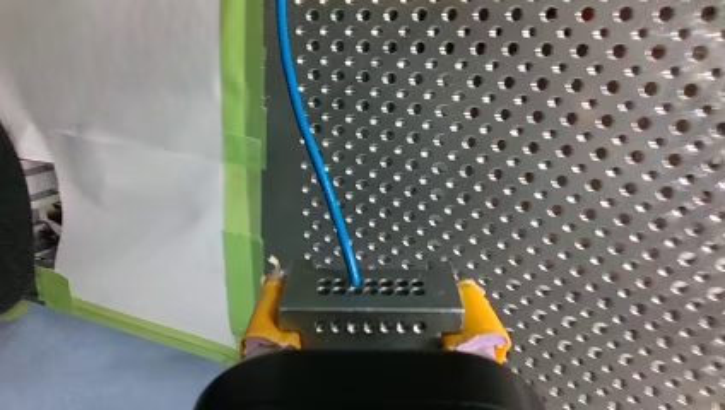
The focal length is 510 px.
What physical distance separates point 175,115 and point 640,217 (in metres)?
0.36

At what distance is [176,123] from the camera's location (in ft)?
1.46

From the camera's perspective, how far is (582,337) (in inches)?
13.82

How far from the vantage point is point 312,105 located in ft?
1.26

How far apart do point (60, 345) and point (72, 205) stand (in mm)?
208

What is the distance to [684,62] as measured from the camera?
278 mm

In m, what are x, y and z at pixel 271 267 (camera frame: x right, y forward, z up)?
(-0.081, 0.447, -0.042)

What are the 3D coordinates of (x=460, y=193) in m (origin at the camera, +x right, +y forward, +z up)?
(0.066, 0.354, 0.018)

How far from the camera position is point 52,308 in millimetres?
614

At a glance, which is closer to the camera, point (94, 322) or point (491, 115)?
point (491, 115)

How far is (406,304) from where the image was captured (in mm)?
111

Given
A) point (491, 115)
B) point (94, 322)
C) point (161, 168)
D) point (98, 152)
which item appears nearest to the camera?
point (491, 115)

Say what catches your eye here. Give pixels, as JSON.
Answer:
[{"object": "grey perforated connector block", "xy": [371, 296]}, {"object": "blue cable", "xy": [312, 144]}]

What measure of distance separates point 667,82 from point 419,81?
0.474 ft

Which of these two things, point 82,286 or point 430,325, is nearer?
point 430,325

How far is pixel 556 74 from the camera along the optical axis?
30.6 cm

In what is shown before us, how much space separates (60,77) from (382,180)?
345 millimetres

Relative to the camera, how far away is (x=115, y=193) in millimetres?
511
